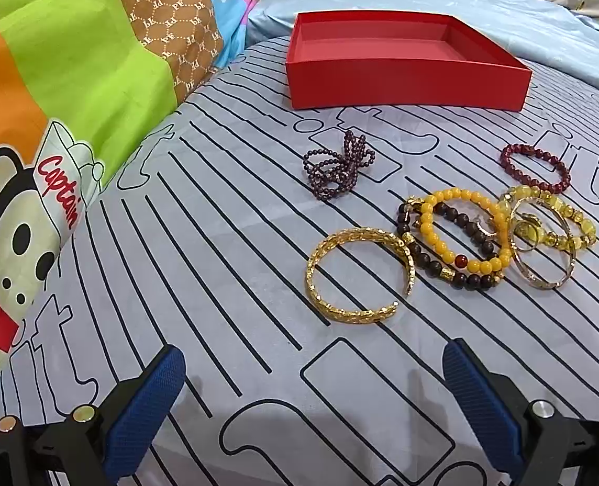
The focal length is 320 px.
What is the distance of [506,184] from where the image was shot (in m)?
0.20

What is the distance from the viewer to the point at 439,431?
0.376 ft

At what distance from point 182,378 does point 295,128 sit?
0.711 feet

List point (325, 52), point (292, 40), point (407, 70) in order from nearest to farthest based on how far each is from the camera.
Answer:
point (407, 70), point (292, 40), point (325, 52)

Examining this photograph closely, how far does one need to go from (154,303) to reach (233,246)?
6.0 centimetres

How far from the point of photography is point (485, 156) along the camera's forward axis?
22.0cm

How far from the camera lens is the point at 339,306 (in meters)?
0.16

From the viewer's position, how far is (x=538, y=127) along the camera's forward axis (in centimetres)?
24.3

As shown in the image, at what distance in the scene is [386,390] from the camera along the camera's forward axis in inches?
5.19

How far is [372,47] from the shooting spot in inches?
15.13

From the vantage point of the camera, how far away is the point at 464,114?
0.26 metres

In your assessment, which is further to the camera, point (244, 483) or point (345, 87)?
point (345, 87)

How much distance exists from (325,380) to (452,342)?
0.06 m

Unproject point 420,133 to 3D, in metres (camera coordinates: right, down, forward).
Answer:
(0.100, -0.091, 0.243)

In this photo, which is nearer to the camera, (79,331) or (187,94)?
(79,331)

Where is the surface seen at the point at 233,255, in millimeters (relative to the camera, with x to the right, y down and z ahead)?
(-40, 7, 191)

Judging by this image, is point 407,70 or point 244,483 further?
point 407,70

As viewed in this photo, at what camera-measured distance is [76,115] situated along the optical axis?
0.25 meters

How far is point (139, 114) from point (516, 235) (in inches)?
14.02

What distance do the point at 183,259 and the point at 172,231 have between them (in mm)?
28

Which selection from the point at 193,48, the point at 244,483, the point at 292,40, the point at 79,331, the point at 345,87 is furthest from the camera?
the point at 193,48

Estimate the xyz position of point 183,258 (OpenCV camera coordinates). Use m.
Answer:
(-0.073, 0.009, 0.195)

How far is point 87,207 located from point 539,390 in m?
0.37
